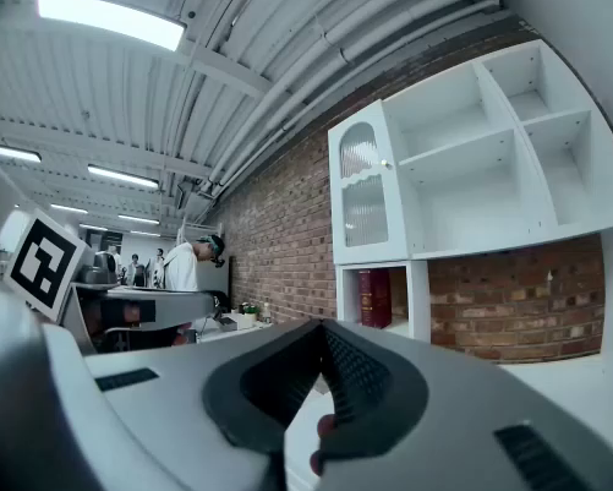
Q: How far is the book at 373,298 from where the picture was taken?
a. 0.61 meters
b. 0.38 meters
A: a.
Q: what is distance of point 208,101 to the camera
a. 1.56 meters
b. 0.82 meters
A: a.
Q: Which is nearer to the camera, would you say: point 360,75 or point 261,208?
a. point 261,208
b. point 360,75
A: b.
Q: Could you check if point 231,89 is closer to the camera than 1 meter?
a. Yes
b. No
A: b.
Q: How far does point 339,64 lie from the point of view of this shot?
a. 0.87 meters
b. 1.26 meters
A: a.
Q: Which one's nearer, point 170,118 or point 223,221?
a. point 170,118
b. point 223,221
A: a.
